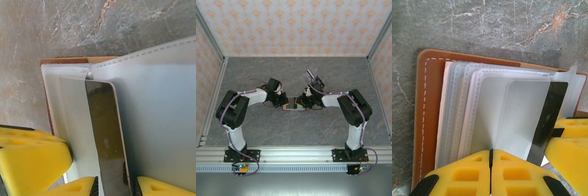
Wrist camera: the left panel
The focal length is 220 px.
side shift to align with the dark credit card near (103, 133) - left: 6 millimetres
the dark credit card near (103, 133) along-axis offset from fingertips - 10 millimetres
